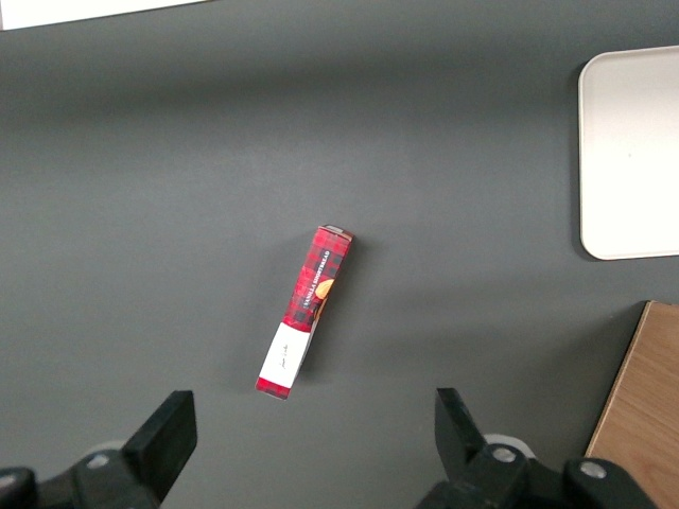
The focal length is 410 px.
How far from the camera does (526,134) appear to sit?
0.530 m

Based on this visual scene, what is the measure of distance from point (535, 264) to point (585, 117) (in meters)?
0.198

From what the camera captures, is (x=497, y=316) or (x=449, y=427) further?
(x=497, y=316)

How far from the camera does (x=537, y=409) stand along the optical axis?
0.578 metres

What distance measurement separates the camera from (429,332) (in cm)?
56.8

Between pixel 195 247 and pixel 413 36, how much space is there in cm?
39.8

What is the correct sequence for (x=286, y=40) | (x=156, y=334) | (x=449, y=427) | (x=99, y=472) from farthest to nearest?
(x=156, y=334) > (x=286, y=40) > (x=449, y=427) > (x=99, y=472)

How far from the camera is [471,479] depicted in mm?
88

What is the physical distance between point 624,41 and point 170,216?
62.8 centimetres

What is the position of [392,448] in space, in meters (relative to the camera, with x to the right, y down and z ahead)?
(0.072, 0.272, 0.594)

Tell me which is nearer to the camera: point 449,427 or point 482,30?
point 449,427

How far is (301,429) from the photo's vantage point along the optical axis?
0.592 meters

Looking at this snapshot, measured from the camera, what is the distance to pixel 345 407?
0.585 meters

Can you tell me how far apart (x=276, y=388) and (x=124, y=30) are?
1.644 ft

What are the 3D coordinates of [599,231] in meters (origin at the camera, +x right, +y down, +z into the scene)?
(0.340, -0.038, 0.541)

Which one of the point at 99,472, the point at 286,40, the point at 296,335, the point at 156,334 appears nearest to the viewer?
the point at 99,472

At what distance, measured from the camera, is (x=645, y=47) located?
512mm

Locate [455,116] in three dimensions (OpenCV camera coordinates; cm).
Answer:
(14.6, -18.6, 53.1)

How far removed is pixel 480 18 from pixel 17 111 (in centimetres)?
62.1

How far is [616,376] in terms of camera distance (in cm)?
56.0

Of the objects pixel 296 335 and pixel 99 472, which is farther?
pixel 296 335

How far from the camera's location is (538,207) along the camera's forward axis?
0.541 m

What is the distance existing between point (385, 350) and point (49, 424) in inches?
20.06
